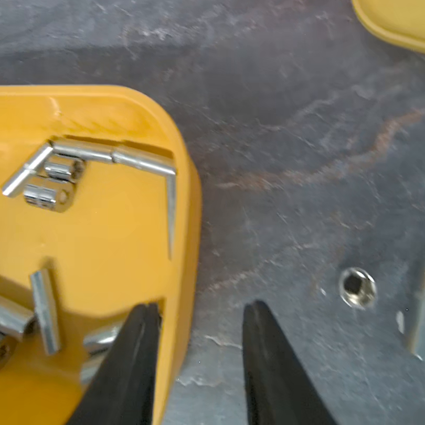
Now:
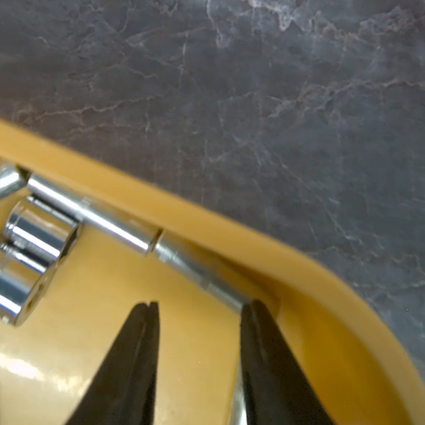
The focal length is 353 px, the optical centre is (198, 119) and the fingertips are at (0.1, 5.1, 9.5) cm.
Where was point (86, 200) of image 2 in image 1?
[79, 143]
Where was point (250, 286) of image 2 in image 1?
[158, 156]
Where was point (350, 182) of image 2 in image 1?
[212, 95]
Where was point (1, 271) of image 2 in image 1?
[44, 187]
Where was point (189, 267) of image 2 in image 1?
[129, 158]
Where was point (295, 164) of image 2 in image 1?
[181, 98]
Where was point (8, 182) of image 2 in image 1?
[47, 152]
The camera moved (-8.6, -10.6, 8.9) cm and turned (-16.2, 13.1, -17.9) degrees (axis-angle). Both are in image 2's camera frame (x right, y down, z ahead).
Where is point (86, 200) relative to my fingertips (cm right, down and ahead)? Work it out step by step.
In image 1: (79, 143)
Lens distortion: small
Without the rotation = (79, 143) rotated by (16.2, -13.1, 17.9) degrees = (-11, -18)
Shift in y = -18 - 200 = -218 px
Pixels from centre = -18 - 119 = -137 px
Depth = (focal length · move down - pixels from centre · move ahead) / shift = (353 · (-10.6) - (-137) · 8.9) / (-218) = (-3741.8 - (-1219.3)) / (-218) = -2522.5 / (-218) = 11.6 cm
Right of the camera ≈ -3.7 cm
Down from the camera ≈ 2.5 cm
Offset = (right, down, depth) - fingertips = (-3.7, 2.5, 11.6) - (0.1, 5.1, 9.5) = (-3.8, -2.6, 2.1) cm
Between the fingers? no
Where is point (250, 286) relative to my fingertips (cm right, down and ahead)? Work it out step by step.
In image 1: (158, 156)
Lens distortion: small
Without the rotation = (158, 156) rotated by (16.2, -13.1, 17.9) degrees = (78, 27)
Shift in y = 27 - 286 = -259 px
Pixels from centre = 27 - 119 = -92 px
Depth = (focal length · move down - pixels from centre · move ahead) / shift = (353 · (-10.6) - (-92) · 8.9) / (-259) = (-3741.8 - (-818.8)) / (-259) = -2923 / (-259) = 11.3 cm
Right of the camera ≈ 1.7 cm
Down from the camera ≈ 5.0 cm
Offset = (right, down, depth) - fingertips = (1.7, 5.0, 11.3) - (0.1, 5.1, 9.5) = (1.6, -0.1, 1.8) cm
Between the fingers? no
